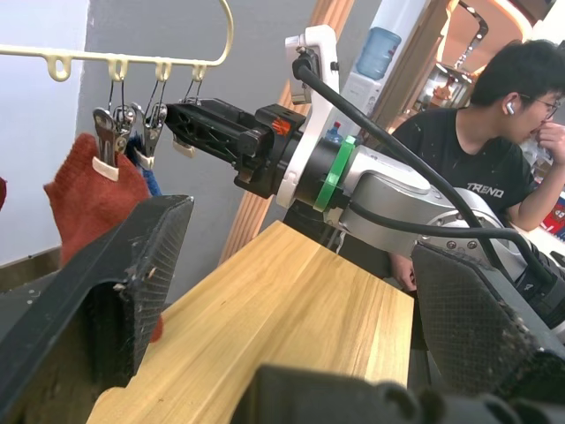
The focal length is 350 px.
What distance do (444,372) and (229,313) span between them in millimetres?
397

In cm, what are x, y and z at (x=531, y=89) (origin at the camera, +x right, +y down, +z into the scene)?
(60.0, -29.1, 82.4)

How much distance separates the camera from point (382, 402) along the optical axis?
45mm

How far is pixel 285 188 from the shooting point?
0.229 meters

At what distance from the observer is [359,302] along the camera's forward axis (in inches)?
20.43

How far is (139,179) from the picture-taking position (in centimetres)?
21.4

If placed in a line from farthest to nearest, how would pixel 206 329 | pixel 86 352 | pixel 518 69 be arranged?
pixel 518 69 → pixel 206 329 → pixel 86 352

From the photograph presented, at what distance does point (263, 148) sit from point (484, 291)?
0.170m

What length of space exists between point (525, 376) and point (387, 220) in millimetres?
157

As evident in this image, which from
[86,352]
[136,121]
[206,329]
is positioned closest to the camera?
[86,352]

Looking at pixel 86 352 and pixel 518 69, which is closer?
pixel 86 352

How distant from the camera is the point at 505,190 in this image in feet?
3.070

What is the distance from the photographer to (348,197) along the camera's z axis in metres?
0.230

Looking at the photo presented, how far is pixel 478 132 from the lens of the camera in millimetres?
898

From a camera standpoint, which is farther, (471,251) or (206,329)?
(206,329)

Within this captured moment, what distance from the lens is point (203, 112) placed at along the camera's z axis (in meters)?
0.234

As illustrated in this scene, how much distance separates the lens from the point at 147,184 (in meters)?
0.224

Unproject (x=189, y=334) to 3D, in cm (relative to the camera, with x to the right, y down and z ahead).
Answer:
(-10.9, 14.6, 41.1)

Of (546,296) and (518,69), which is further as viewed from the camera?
(518,69)

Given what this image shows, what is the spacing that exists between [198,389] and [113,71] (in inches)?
11.93

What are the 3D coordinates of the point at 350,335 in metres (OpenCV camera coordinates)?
(0.090, 0.163, 0.457)

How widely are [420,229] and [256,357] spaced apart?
27.5cm

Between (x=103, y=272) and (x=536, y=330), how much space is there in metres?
0.080
